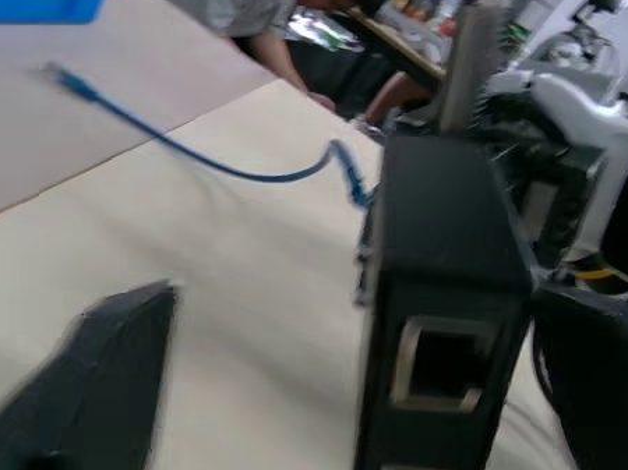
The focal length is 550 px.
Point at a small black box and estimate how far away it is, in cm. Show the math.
Position in the image: (440, 257)
Opposite edges: (369, 337), (519, 348)
Apparent size = sqrt((519 - 369)**2 + (348 - 337)**2) = 150 px
Actual size ~ 2.4 cm
Depth = focal length * actual size / apparent size = 550 * 2.4 / 150 = 8.8 cm
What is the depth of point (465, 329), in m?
0.087
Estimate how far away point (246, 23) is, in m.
1.208
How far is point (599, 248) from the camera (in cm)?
17.9
